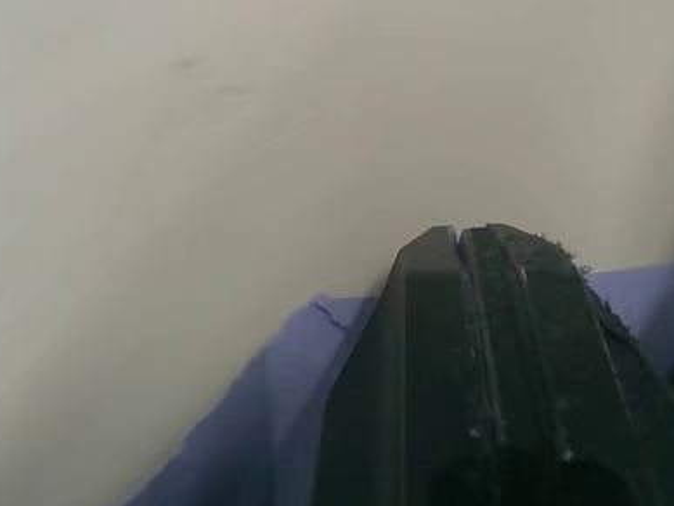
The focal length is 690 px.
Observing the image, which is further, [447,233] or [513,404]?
[447,233]

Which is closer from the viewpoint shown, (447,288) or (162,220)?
(447,288)

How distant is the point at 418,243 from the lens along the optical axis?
0.087 meters

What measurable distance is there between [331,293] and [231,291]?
0.015 metres

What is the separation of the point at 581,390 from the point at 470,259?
2.0cm

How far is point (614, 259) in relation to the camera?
0.343 ft

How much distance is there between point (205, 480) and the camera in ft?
0.275

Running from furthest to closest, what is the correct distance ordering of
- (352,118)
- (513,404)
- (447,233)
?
(352,118), (447,233), (513,404)

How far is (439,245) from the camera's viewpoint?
8.2 centimetres

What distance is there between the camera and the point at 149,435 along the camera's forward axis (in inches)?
3.56

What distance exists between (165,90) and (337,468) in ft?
0.282

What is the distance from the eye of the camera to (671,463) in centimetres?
5.7

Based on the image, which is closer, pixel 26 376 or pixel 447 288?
pixel 447 288

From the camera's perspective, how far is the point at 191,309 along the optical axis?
3.99 inches

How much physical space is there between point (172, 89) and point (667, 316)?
92 mm

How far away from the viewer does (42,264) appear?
0.354ft

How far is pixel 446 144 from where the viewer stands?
0.118m

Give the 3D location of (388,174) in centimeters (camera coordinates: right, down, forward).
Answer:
(0.9, -1.3, 11.4)

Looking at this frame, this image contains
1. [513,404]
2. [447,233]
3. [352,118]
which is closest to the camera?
[513,404]

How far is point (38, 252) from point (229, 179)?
3.0 cm

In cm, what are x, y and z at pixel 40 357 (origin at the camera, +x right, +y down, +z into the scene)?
(-4.0, 1.4, 9.9)

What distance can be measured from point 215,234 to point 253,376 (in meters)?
0.026

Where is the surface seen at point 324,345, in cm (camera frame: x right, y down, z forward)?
(-0.1, 1.2, 9.4)
